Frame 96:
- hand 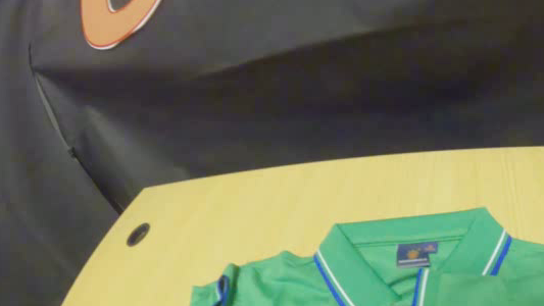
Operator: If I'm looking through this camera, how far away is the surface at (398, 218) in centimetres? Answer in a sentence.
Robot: From the lens, the surface at (398, 218) is about 29.4 centimetres away.
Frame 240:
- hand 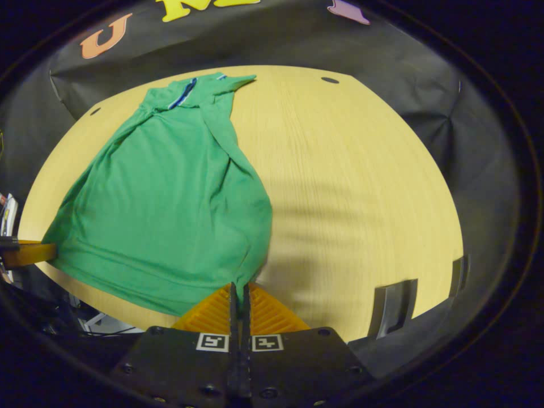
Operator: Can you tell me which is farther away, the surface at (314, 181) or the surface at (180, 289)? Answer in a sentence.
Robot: From the camera's viewpoint, the farther of the surface at (314, 181) and the surface at (180, 289) is the surface at (314, 181).
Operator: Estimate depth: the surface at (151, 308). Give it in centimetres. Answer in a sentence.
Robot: The estimated depth of the surface at (151, 308) from the camera is 12.8 centimetres.
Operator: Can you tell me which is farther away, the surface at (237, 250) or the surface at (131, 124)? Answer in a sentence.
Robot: Of the surface at (237, 250) and the surface at (131, 124), the one with the larger depth is the surface at (131, 124).
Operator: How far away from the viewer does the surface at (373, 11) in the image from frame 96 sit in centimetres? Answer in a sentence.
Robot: The z-distance from the camera to the surface at (373, 11) in the image from frame 96 is 34.5 centimetres.
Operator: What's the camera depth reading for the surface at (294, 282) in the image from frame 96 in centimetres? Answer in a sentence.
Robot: The z-distance from the camera to the surface at (294, 282) in the image from frame 96 is 27.1 centimetres.
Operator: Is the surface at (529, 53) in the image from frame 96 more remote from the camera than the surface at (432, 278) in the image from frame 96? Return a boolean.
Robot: True
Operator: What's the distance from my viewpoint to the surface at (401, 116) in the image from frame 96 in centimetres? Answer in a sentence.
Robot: The surface at (401, 116) in the image from frame 96 lies at roughly 42.1 centimetres from the camera.
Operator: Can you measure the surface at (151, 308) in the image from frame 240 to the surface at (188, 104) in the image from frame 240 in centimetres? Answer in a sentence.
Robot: Taking depth into account, the surface at (151, 308) in the image from frame 240 and the surface at (188, 104) in the image from frame 240 are 38.7 centimetres apart.
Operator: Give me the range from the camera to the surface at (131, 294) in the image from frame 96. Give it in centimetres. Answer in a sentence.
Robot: The distance from the camera to the surface at (131, 294) in the image from frame 96 comes out to 38.5 centimetres.
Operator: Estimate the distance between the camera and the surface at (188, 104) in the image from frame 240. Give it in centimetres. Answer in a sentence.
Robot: The surface at (188, 104) in the image from frame 240 lies at roughly 28.1 centimetres from the camera.
